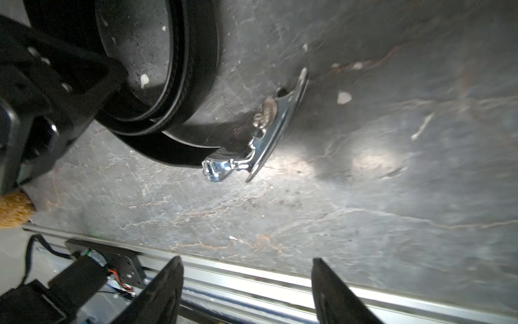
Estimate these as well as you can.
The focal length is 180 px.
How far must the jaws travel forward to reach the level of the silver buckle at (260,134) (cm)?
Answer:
The silver buckle at (260,134): 5.8 centimeters.
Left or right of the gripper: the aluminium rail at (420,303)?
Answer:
For the aluminium rail at (420,303), it's right.
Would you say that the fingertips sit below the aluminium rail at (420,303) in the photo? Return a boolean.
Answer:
False.
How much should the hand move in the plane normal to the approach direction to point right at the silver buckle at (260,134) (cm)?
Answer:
The sideways and vertical offset from the gripper's axis to the silver buckle at (260,134) is 0.5 centimeters right and 4.8 centimeters up.
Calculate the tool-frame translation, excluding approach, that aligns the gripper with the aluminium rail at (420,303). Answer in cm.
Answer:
In the gripper's frame, pointing the fingers straight at the aluminium rail at (420,303) calls for a shift of 13.6 centimeters right and 7.3 centimeters down.
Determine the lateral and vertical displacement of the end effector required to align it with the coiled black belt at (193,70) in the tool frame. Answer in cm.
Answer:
The sideways and vertical offset from the gripper's axis to the coiled black belt at (193,70) is 3.8 centimeters left and 8.5 centimeters up.
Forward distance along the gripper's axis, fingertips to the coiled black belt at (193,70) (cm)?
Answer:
Still 6.4 centimeters.
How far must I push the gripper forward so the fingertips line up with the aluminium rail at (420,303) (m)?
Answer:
Approx. 0.022 meters.
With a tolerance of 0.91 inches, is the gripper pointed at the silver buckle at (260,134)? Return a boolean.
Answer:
False
